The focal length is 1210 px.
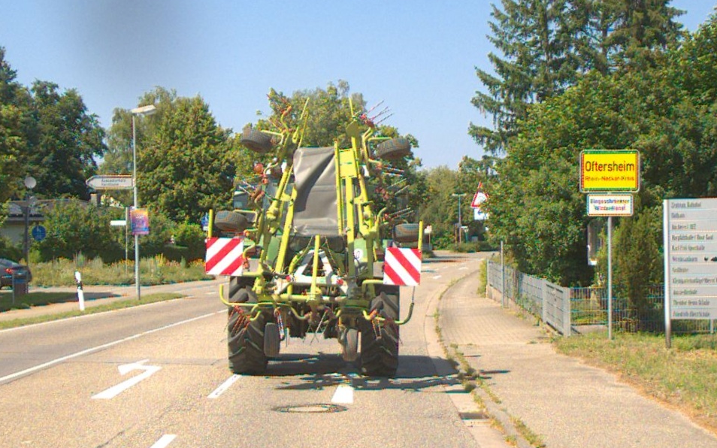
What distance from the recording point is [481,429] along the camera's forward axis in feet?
37.6

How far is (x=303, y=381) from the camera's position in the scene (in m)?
15.6

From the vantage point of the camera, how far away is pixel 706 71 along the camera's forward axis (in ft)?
84.7

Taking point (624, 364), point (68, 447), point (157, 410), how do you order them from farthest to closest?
point (624, 364)
point (157, 410)
point (68, 447)

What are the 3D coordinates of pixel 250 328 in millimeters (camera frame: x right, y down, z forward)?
(-1393, 1286, 15630)

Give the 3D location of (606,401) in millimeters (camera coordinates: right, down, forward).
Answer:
(2640, 1796, 12886)

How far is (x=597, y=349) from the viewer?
18.6 m

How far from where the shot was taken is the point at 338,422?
11.7 metres

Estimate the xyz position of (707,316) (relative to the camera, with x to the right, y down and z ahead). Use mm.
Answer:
(5362, 1360, 18658)

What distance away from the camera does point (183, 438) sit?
34.8 feet

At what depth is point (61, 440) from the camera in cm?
1044

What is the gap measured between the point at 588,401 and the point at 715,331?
376 inches

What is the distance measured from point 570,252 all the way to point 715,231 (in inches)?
303

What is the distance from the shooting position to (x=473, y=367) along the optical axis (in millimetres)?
16964

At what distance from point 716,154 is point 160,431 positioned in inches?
658

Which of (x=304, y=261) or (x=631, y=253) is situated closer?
(x=304, y=261)

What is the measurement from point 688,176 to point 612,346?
691cm

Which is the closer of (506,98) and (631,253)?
(631,253)

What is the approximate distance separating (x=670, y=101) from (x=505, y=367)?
1160 centimetres

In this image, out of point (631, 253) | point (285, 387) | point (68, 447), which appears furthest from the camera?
point (631, 253)

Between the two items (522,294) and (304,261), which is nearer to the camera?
(304,261)

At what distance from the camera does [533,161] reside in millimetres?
27410

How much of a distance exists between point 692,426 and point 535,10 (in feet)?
196
